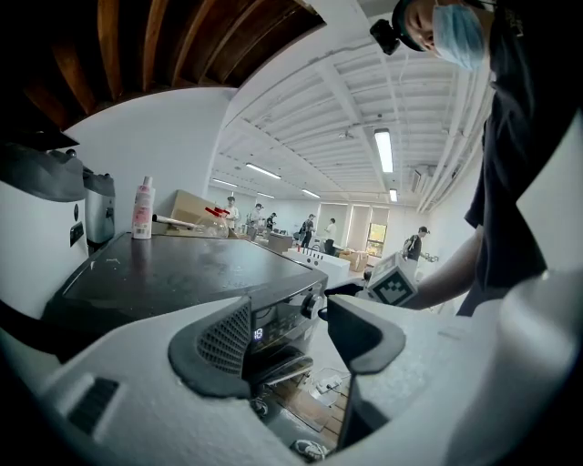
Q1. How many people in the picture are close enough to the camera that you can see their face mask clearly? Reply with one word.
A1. One

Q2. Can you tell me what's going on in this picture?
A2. A wide-angle gripper camera looks past its jaws at a dark flat-topped appliance with a lit display, while a masked person in dark clothes stands at the right and several other people are busy in the large white room behind.

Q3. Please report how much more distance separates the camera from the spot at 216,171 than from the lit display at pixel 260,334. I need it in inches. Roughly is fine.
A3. 176

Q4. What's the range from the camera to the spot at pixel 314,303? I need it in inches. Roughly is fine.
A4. 12

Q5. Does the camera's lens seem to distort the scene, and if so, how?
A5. Yes, strong fisheye distortion with dark corners

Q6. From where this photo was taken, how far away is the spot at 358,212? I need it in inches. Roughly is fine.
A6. 179

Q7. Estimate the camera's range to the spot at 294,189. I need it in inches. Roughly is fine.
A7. 190

